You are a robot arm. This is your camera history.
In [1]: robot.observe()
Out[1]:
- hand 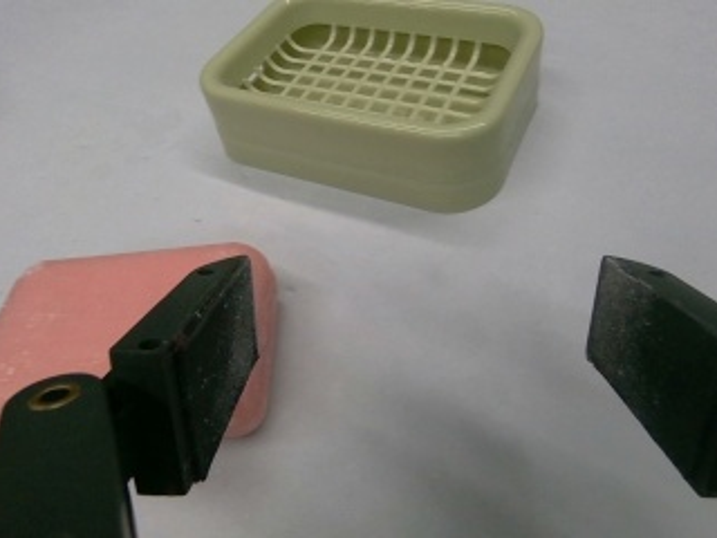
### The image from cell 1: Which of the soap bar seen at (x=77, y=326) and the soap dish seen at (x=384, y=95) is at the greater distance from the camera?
soap dish

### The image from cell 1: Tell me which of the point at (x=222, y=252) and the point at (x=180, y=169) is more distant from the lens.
point at (x=180, y=169)

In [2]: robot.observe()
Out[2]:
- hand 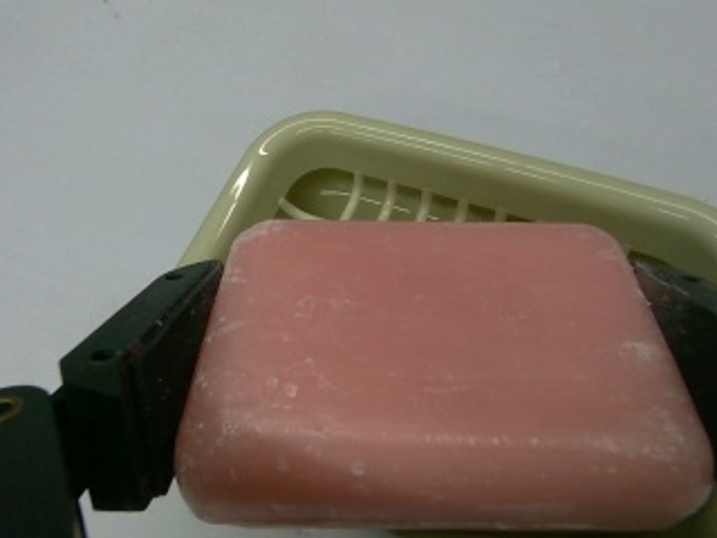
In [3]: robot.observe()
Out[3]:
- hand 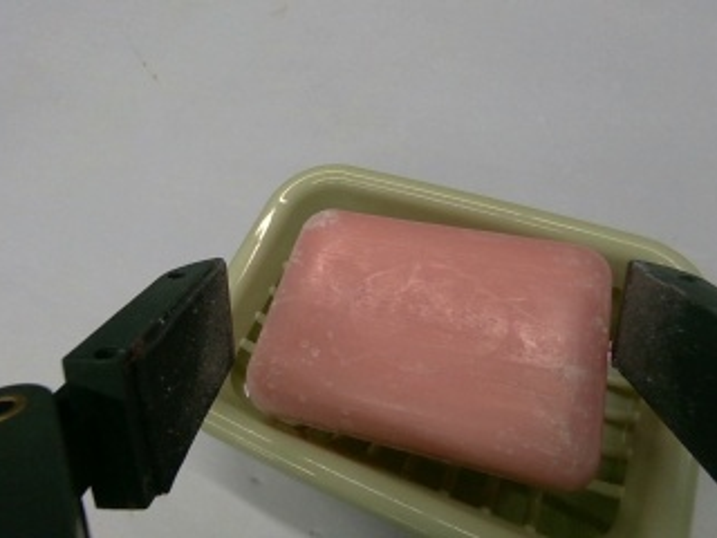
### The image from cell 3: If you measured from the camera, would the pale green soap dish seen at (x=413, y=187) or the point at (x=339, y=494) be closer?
point at (x=339, y=494)

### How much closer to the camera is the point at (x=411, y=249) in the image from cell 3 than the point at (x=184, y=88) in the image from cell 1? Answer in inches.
5.4

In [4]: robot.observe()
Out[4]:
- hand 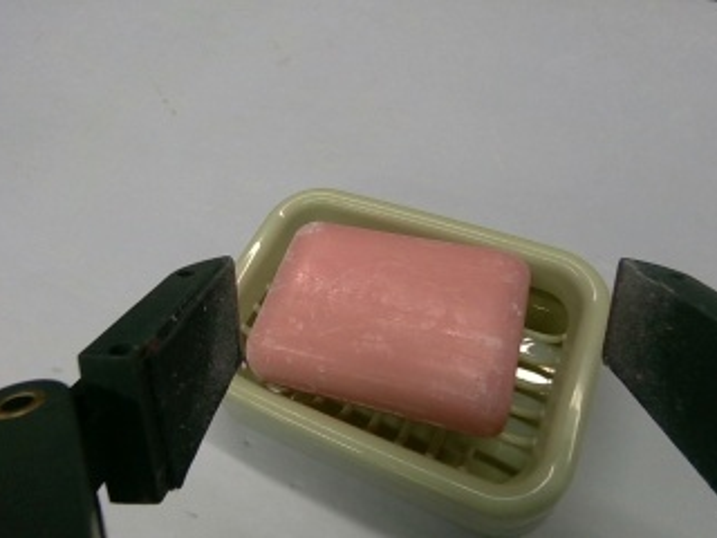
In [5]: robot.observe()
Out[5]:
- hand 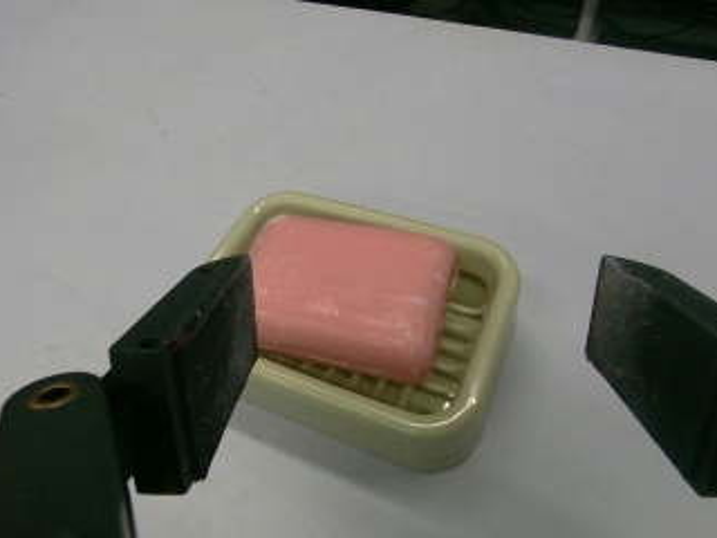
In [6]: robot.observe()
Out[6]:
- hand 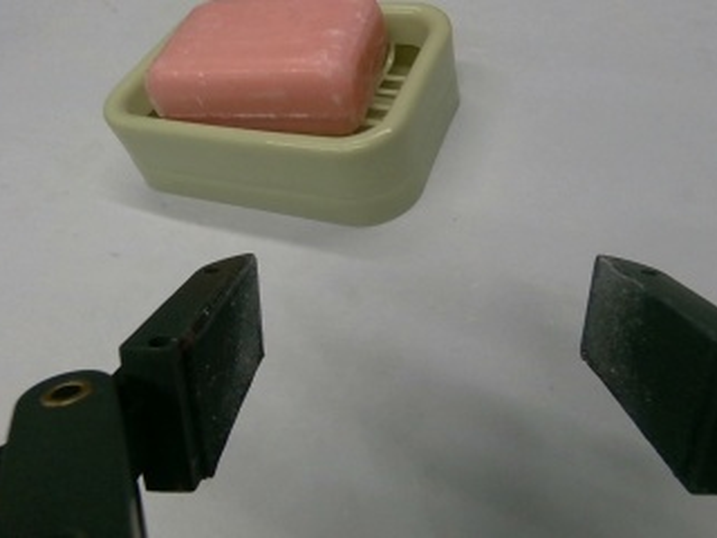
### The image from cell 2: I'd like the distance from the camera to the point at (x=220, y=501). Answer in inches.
2.5

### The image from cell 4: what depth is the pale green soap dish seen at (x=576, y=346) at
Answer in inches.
5.4

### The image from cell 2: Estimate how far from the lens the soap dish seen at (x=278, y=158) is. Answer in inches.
5.0

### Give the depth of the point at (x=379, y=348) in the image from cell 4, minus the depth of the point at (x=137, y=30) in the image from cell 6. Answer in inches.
-6.3

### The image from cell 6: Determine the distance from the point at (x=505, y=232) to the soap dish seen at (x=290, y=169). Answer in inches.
2.8

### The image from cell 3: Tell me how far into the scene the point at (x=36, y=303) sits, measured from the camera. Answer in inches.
7.5

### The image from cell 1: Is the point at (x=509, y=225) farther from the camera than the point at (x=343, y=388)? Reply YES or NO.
YES

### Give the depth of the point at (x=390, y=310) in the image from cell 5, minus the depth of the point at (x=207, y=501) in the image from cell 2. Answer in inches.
3.9

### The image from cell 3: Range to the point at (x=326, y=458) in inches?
4.3

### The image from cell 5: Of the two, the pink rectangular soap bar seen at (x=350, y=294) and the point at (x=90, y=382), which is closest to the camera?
point at (x=90, y=382)

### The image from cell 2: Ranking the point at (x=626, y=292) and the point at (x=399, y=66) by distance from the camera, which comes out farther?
point at (x=399, y=66)

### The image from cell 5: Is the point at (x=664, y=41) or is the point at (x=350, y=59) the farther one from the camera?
point at (x=664, y=41)

